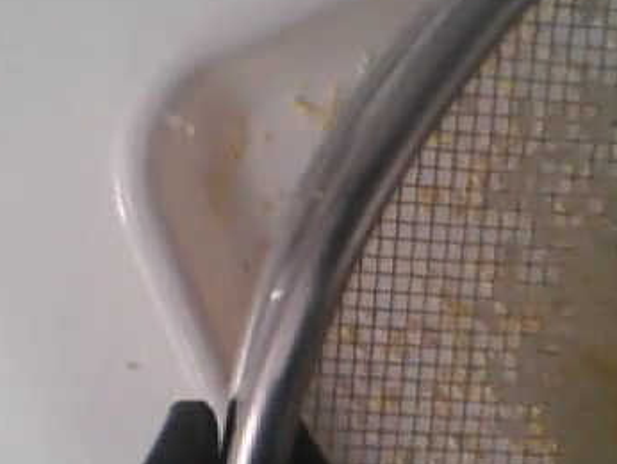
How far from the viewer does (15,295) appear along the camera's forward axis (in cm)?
18.0

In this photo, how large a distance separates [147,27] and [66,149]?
30 mm

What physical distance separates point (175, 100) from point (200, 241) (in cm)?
3.0

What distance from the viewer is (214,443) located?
0.330ft

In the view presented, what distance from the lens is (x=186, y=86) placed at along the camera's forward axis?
0.582 ft

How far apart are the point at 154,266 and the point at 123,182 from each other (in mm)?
19

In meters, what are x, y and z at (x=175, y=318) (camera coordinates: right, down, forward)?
(-0.028, 0.018, 0.184)

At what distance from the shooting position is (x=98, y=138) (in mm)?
180

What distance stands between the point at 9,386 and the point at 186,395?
0.038 m

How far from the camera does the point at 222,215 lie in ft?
0.606

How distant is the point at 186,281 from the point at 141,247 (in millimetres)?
12

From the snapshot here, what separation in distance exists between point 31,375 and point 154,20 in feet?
0.260

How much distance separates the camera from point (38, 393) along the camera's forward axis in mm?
183

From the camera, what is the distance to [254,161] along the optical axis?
0.185 m

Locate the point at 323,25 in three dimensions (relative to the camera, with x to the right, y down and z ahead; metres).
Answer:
(0.003, -0.043, 0.183)

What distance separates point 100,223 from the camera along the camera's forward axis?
0.182 metres

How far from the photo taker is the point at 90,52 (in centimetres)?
17.8

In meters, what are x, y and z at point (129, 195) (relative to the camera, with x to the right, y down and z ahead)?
(-0.037, -0.008, 0.178)
